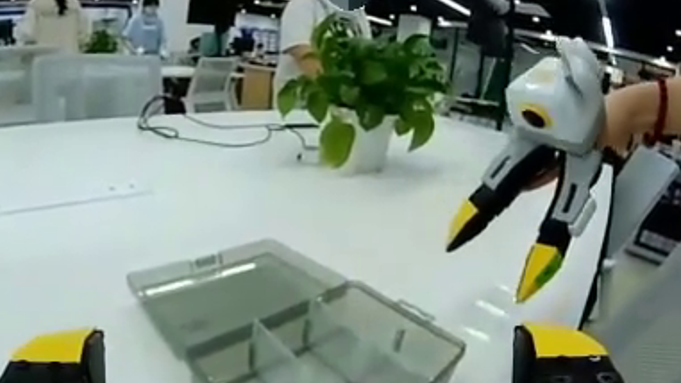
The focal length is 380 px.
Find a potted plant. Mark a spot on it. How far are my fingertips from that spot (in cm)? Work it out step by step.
Where the fingertips would meet: pixel (315, 342), depth ~ 11.6 cm
Potted plant: pixel (378, 88), depth ~ 70.5 cm
Forward = object depth - fingertip depth = 70.5 - 11.6 = 58.9 cm
Right of the fingertips ~ 13.6 cm
Down from the fingertips ~ -20.8 cm
Straight-line distance = sqrt(forward**2 + right**2 + down**2) = sqrt(58.9**2 + 13.6**2 + (-20.8)**2) = 63.9 cm
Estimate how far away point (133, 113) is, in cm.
112.1
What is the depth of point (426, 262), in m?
0.444
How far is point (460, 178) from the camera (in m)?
0.841
